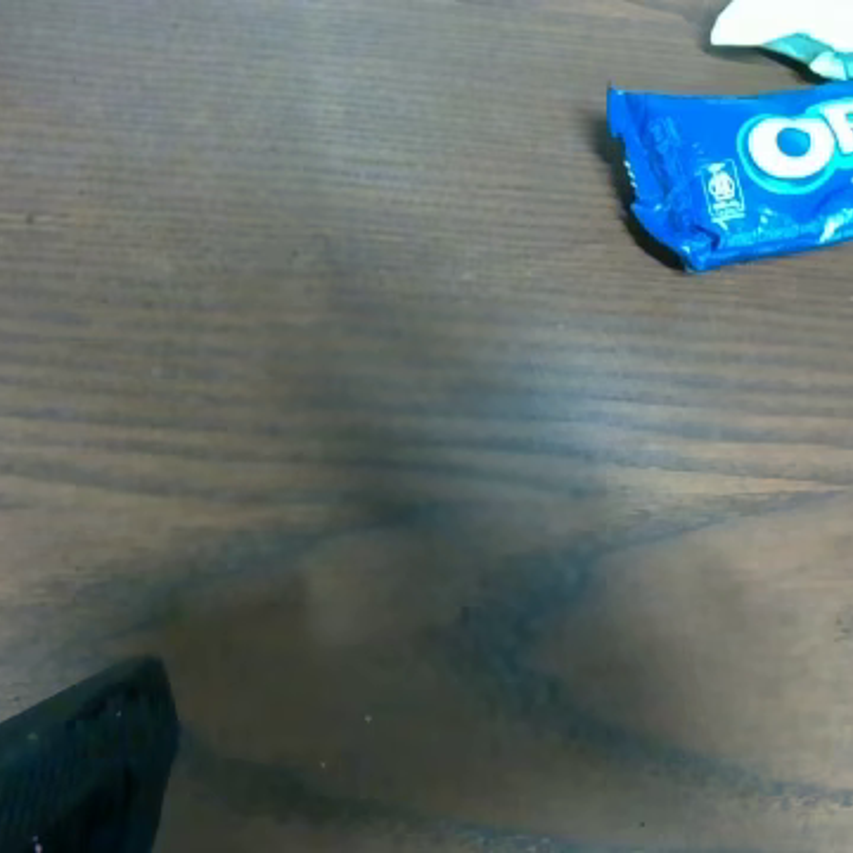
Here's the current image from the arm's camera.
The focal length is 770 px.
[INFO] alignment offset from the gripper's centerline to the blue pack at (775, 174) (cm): right: 6.8, up: 4.1
